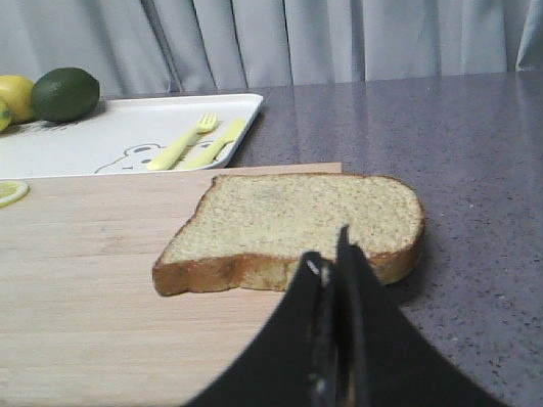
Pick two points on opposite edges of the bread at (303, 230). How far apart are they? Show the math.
Actual size ~ 14.1 cm
Edges: (174, 236), (422, 225)
Size in the image = sqrt((422 - 174)**2 + (236 - 225)**2) = 248 px
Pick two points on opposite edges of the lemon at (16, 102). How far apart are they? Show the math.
Actual size ~ 6.2 cm
Edges: (16, 75), (16, 123)
Size in the image = 123 - 75 = 48 px
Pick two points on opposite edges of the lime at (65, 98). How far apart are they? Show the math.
Actual size ~ 6.7 cm
Edges: (65, 68), (65, 121)
Size in the image = 121 - 68 = 53 px
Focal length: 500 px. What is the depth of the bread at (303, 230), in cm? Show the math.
Distance = focal length * actual size / size in the image = 500 * 14.1 / 248 = 28.4 cm
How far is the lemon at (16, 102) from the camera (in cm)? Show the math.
Distance = focal length * actual size / size in the image = 500 * 6.2 / 48 = 64.6 cm
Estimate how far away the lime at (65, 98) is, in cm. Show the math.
Distance = focal length * actual size / size in the image = 500 * 6.7 / 53 = 63.2 cm
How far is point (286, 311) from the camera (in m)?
0.09
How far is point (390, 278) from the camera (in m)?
0.26
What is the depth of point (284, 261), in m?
0.26
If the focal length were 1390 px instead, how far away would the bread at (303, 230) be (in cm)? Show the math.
Distance = focal length * actual size / size in the image = 1390 * 14.1 / 248 = 79.0 cm
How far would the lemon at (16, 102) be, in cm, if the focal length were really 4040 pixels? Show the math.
Distance = focal length * actual size / size in the image = 4040 * 6.2 / 48 = 521.8 cm
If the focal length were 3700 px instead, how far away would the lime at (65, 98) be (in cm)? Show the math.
Distance = focal length * actual size / size in the image = 3700 * 6.7 / 53 = 467.7 cm
